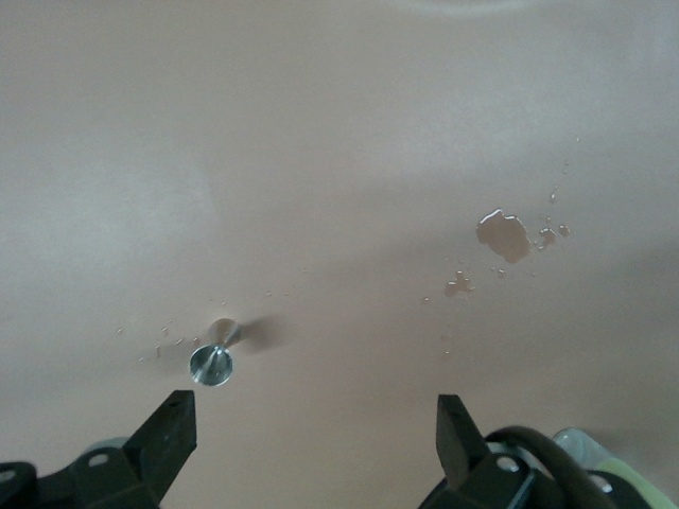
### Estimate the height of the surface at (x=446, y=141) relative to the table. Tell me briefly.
Its height is 0.000 meters.

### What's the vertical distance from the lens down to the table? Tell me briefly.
It's 0.558 meters up.

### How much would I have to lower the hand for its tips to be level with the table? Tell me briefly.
The drop is 0.404 meters.

